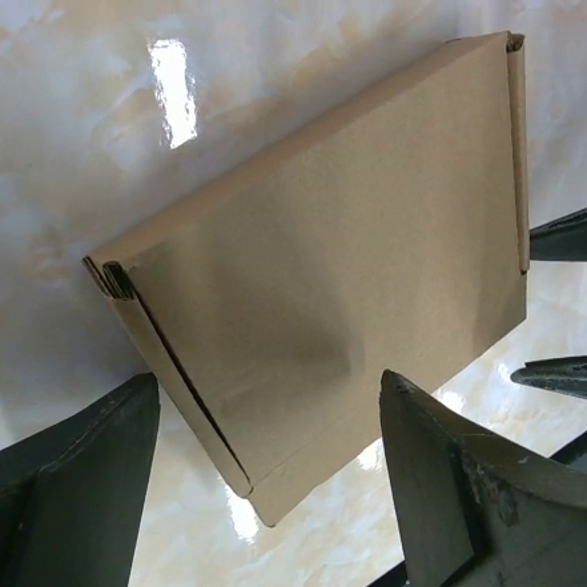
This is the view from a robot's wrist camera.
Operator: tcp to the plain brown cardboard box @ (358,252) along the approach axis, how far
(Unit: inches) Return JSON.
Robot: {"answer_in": 0.9}
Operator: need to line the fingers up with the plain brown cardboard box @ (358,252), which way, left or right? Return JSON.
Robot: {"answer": "right"}
